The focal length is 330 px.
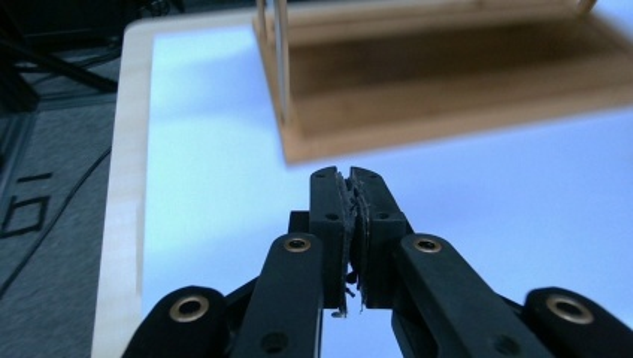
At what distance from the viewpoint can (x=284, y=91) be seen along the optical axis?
285 millimetres

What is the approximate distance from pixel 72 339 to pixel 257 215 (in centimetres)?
83.8

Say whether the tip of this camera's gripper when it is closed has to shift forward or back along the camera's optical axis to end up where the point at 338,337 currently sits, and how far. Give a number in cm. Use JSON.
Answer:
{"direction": "forward", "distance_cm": 9.7}

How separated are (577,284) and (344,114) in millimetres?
232

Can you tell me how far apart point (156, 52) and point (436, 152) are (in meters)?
0.33

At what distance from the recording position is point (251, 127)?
310 millimetres

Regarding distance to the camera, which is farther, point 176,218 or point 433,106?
point 433,106

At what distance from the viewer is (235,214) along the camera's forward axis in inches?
10.14

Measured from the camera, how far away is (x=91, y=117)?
119.9cm

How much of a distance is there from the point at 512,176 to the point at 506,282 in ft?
0.34

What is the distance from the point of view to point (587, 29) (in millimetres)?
431

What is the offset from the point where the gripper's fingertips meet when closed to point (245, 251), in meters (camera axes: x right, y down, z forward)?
(-0.062, 0.046, 0.127)

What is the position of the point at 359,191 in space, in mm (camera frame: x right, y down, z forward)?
(13, 4, 97)

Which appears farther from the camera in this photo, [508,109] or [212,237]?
[508,109]

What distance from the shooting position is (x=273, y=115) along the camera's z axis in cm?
32.0

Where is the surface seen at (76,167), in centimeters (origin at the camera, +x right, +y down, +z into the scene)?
(-79.7, -3.8, 106.8)

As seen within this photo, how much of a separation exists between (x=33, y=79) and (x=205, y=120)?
146.5 cm

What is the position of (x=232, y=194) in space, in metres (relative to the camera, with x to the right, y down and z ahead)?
(-0.070, 0.013, 0.267)

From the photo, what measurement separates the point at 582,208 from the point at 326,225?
0.978 feet

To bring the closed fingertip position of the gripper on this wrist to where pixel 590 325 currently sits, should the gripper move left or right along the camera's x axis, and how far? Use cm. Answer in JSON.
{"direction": "right", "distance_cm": 3.5}

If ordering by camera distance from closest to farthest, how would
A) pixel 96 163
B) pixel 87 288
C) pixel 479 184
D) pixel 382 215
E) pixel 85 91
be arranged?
pixel 382 215 → pixel 479 184 → pixel 87 288 → pixel 96 163 → pixel 85 91

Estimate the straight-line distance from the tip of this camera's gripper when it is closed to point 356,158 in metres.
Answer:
0.18

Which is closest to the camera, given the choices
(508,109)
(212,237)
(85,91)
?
(212,237)

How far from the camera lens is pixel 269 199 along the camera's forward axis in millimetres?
267

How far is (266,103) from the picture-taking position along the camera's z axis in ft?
1.08

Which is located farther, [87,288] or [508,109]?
[87,288]

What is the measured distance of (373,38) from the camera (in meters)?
0.40
